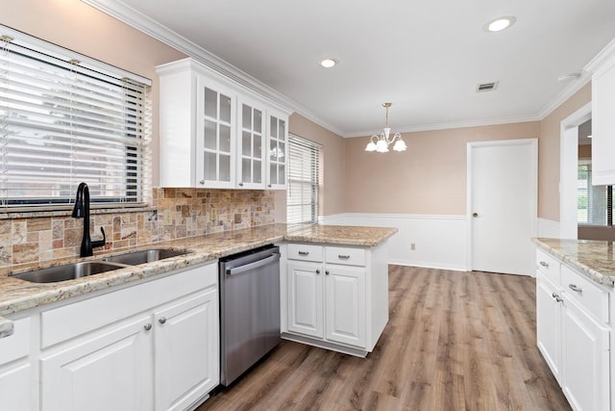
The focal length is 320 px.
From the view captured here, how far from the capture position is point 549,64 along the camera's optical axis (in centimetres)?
285

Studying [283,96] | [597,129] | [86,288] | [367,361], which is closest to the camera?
[86,288]

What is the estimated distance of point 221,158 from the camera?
240 cm

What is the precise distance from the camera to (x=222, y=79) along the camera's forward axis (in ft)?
7.63

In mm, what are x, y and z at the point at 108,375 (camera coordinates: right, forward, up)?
(-828, 1318, -706)

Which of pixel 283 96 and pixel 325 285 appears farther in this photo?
pixel 283 96

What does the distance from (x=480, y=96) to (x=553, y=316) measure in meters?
2.71

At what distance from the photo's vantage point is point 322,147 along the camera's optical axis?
496cm

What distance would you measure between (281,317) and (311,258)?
21.8 inches

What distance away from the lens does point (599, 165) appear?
6.07 ft

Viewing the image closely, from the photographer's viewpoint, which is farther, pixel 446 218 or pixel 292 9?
pixel 446 218

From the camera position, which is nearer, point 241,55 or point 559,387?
point 559,387

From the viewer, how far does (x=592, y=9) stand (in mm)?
2002

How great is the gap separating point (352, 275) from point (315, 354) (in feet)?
2.27

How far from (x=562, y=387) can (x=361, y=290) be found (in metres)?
1.25

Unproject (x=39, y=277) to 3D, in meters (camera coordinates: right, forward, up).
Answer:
(-1.27, 1.50, -0.34)

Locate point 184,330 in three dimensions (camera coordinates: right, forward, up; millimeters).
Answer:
(-649, 1682, -662)

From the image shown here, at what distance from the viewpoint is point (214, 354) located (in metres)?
1.88

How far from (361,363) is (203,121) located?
6.76ft

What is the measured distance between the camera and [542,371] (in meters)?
2.19

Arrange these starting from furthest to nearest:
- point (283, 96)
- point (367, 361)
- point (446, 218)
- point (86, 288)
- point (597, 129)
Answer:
point (446, 218) > point (283, 96) > point (367, 361) > point (597, 129) > point (86, 288)

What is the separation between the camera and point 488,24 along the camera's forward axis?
2184mm

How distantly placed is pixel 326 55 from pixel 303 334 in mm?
2320
